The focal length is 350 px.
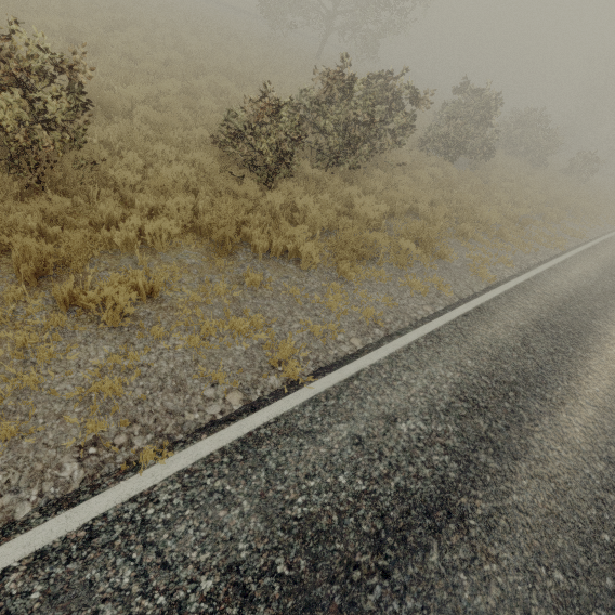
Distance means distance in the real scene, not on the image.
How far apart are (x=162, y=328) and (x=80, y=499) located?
6.85ft

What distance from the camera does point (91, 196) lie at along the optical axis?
6.22m

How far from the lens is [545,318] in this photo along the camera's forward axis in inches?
329

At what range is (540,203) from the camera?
1951 centimetres

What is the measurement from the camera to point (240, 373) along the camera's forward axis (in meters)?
4.49

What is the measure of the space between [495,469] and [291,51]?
32258 mm

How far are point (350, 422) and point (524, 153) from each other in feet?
108

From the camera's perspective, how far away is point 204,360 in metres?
4.44

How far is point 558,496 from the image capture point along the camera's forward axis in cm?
448

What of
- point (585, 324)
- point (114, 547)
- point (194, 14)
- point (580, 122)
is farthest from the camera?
point (580, 122)

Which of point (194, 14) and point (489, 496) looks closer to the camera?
point (489, 496)

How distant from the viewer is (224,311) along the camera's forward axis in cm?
517

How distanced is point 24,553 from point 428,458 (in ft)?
13.1

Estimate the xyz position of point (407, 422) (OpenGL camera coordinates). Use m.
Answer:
(1.31, -1.52, -4.58)

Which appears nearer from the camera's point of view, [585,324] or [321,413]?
[321,413]

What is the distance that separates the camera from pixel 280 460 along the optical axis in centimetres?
362

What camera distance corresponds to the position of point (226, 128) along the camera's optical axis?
778 centimetres

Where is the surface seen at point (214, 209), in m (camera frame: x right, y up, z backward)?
(-1.87, 1.96, -6.94)

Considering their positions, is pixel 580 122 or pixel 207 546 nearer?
pixel 207 546

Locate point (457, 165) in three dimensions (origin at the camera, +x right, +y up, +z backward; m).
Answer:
(8.56, 8.15, -20.54)

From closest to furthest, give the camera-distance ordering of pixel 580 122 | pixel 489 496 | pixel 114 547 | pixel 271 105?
pixel 114 547
pixel 489 496
pixel 271 105
pixel 580 122

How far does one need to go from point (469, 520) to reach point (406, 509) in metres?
0.76
